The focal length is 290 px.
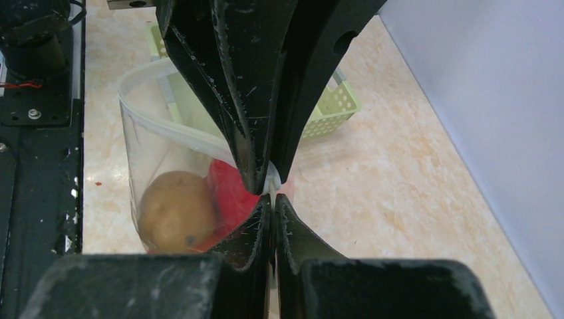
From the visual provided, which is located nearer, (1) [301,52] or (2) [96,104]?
(1) [301,52]

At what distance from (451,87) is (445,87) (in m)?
0.01

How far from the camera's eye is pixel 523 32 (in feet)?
1.75

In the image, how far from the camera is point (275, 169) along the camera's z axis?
13.2cm

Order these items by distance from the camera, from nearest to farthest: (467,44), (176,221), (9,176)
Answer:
(176,221)
(9,176)
(467,44)

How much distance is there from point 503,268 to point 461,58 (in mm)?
445

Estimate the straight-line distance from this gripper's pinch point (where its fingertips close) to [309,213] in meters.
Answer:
0.30

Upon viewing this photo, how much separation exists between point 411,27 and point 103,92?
73.4 centimetres

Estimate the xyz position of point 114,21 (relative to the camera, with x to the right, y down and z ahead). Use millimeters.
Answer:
(-293, -245, 498)

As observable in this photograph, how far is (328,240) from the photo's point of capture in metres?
0.43

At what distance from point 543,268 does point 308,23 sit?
712mm

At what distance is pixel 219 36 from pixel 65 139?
0.41 meters

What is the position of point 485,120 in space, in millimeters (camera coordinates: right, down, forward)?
(434, -87, 607)

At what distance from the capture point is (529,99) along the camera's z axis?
1.752 feet

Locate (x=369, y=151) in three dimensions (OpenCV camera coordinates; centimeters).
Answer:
(16.7, -2.0, 55.0)

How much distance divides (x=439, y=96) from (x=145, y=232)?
71.7 centimetres

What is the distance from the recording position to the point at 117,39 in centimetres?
48.2

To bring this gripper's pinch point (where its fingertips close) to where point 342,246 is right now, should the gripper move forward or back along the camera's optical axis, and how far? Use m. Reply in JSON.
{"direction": "forward", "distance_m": 0.288}

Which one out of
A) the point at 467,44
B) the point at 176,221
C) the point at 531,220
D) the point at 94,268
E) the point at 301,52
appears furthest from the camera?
the point at 467,44

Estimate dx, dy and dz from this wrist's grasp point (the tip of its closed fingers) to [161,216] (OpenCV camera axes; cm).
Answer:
(-8.7, 2.1, 6.6)

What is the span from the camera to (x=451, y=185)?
581 mm

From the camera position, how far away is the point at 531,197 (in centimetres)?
54.6

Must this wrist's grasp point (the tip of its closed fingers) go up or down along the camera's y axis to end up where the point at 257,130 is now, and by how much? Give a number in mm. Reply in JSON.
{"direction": "up", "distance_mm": 31}

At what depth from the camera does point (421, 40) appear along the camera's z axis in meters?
0.73

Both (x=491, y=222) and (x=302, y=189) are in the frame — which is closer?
(x=302, y=189)

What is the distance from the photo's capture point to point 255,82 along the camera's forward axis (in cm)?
8.4
